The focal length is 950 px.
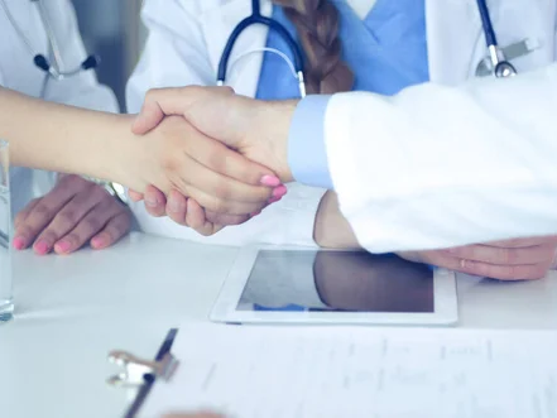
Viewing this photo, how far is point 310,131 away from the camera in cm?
86

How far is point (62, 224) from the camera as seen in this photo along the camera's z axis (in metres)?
1.08

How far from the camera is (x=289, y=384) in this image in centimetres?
67

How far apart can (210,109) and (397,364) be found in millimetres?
404

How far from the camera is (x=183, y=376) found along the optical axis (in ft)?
2.25

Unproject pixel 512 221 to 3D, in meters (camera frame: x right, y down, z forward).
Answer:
(0.19, 0.01, 0.78)

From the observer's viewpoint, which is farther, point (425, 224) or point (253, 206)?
point (253, 206)

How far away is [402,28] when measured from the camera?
4.19 feet

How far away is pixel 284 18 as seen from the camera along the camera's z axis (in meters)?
1.28

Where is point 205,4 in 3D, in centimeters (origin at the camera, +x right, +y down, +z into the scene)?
(-10, -27, 128)

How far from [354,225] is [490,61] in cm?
46

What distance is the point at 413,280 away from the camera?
3.05 feet

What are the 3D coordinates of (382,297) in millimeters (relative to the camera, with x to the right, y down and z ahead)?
(95, 81, 874)

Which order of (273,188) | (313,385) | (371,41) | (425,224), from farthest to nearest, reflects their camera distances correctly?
(371,41), (273,188), (425,224), (313,385)

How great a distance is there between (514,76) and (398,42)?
19.9 inches

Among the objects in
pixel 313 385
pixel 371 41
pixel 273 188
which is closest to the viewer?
pixel 313 385

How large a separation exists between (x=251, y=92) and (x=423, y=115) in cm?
52

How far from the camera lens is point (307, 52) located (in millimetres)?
1248

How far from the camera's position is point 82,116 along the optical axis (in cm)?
110

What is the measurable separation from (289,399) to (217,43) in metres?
0.73

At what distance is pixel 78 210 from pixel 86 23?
2.88 feet

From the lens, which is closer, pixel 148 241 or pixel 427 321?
pixel 427 321
